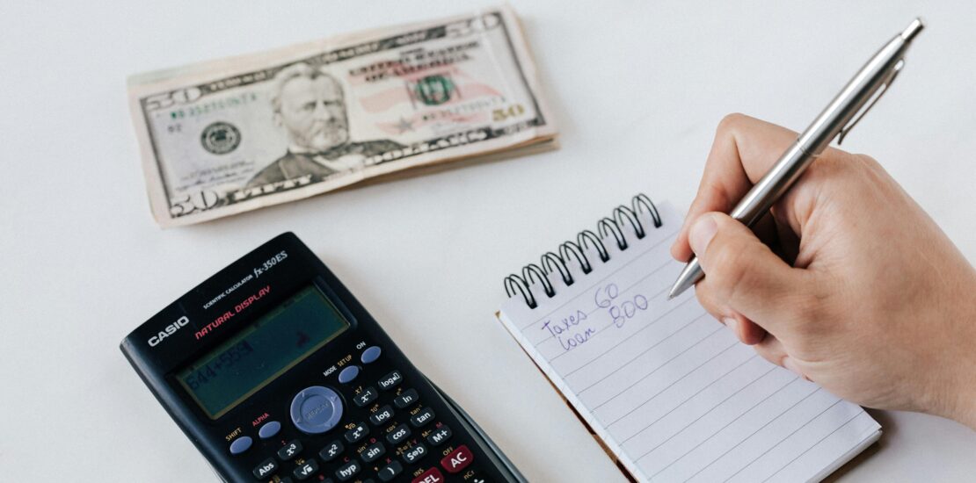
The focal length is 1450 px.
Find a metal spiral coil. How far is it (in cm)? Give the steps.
Location: (581, 248)
Edge pixels: (508, 295), (653, 205)
Span in pixels = sqrt((653 - 508)^2 + (295 - 205)^2) = 171 px
True span: about 6.4 cm
Depth = focal length * true span / span in pixels = 1450 * 6.4 / 171 = 54.3 cm
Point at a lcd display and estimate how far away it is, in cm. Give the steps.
Location: (262, 352)
Edge pixels: (193, 397), (334, 306)
Span in pixels = sqrt((334 - 193)^2 + (397 - 306)^2) = 168 px
True span: about 6.0 cm
Depth = focal length * true span / span in pixels = 1450 * 6.0 / 168 = 51.8 cm
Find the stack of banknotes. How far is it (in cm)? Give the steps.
Location: (334, 112)
Edge pixels: (143, 153), (533, 74)
Span in pixels = sqrt((533 - 143)^2 + (153 - 74)^2) = 398 px
True span: about 16.5 cm
Depth = focal length * true span / span in pixels = 1450 * 16.5 / 398 = 60.1 cm
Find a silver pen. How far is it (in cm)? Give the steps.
Location: (816, 138)
Edge pixels: (667, 298), (923, 25)
Span in pixels = sqrt((923 - 667)^2 + (298 - 25)^2) = 374 px
True span: about 12.3 cm
Depth = focal length * true span / span in pixels = 1450 * 12.3 / 374 = 47.7 cm
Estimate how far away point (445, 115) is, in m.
0.601
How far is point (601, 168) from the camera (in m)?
0.582
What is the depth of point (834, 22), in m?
0.616
